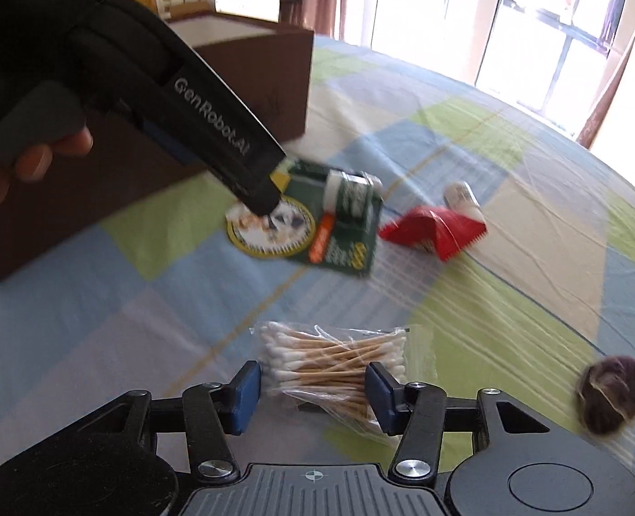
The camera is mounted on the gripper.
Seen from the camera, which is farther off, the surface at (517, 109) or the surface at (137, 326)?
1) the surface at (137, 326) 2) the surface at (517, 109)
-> 2
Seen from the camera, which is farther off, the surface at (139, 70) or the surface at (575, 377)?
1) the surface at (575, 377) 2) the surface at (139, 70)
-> 1
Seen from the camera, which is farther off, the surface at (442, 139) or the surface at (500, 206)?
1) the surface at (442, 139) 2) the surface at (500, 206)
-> 1
